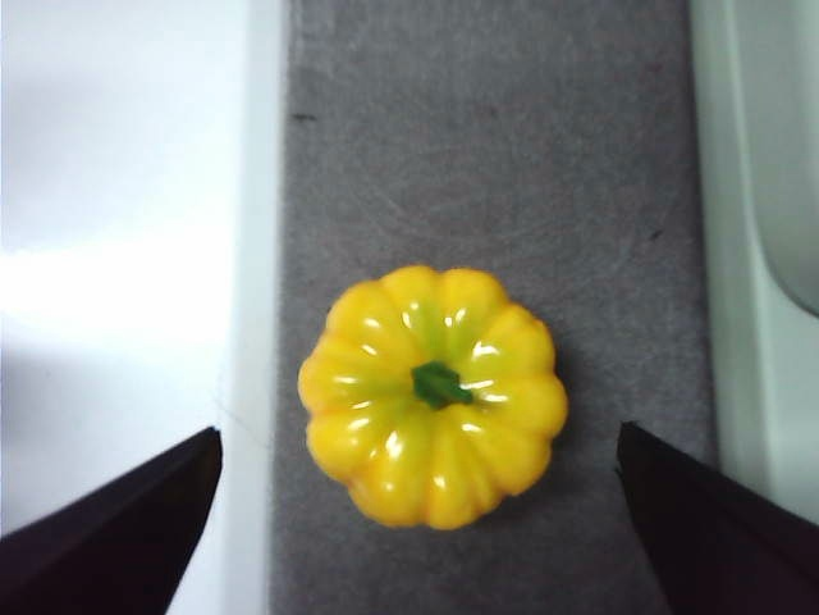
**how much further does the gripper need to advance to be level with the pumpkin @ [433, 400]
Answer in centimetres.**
around 3.5 cm

